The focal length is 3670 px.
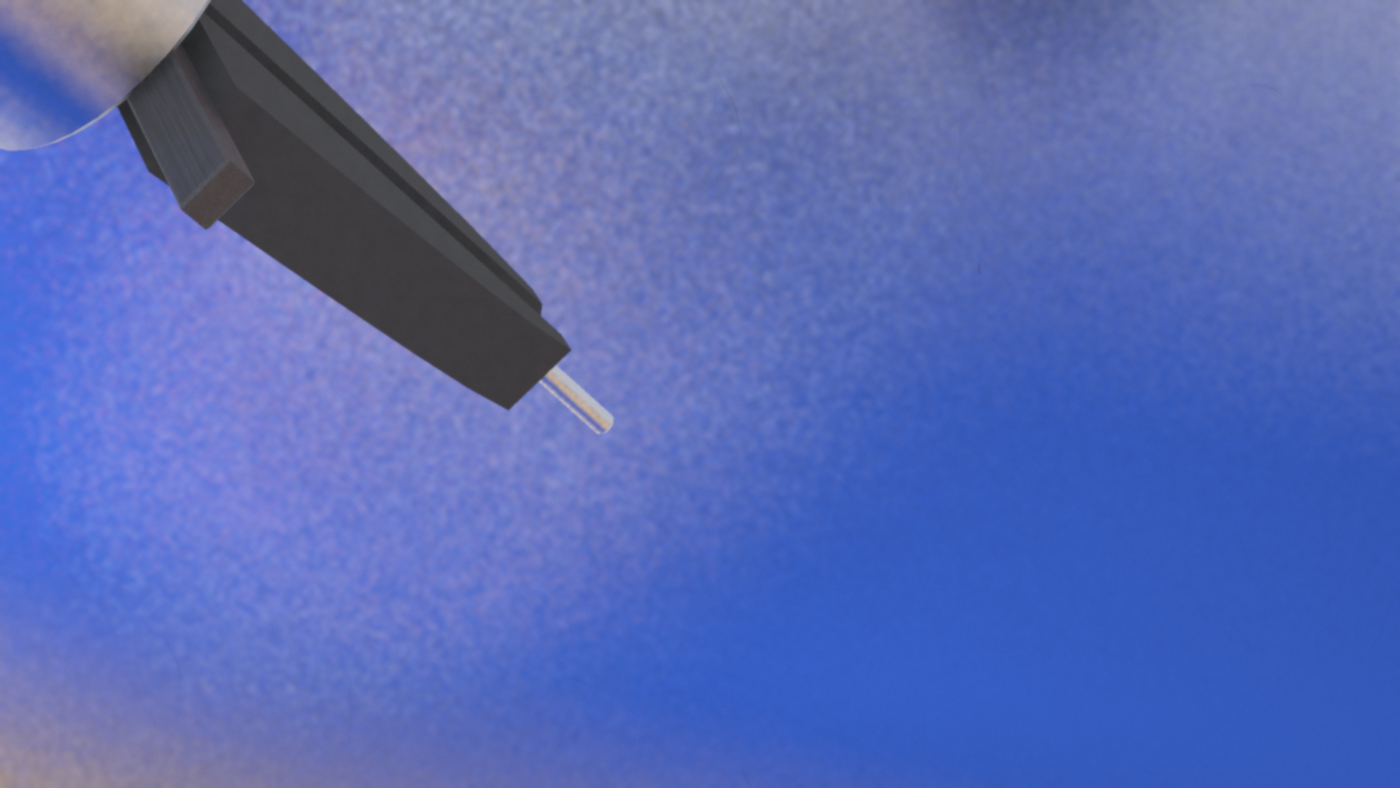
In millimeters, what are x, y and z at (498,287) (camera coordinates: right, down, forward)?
(-33, -17, 594)

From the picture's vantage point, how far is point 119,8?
0.529 m

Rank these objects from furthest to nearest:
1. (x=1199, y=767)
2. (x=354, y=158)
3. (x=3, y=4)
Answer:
(x=1199, y=767) → (x=354, y=158) → (x=3, y=4)

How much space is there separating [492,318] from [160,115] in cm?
8.0

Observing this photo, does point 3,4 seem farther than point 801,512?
No

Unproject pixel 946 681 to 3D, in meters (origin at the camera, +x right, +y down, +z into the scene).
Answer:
(0.050, 0.058, 0.745)

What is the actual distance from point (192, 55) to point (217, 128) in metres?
0.029

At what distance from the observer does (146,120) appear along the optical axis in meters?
0.530

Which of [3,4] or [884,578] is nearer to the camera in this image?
[3,4]

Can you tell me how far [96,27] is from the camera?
52.9 cm

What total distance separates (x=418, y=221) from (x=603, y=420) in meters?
0.063

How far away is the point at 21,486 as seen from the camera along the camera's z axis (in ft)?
2.810

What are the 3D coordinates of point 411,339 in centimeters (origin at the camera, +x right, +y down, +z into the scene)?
(-4.6, -0.9, 58.1)

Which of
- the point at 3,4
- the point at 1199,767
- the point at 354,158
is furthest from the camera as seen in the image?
the point at 1199,767

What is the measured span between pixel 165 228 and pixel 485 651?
11.7 centimetres

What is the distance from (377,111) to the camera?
2.515 feet

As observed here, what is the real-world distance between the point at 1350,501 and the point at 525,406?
182 millimetres

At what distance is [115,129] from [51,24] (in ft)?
0.918

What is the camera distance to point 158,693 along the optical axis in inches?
33.77

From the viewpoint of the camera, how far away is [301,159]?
0.546 metres

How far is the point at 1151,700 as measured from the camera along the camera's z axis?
0.722 meters

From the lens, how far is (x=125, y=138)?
2.636 ft

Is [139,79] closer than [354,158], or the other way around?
[139,79]
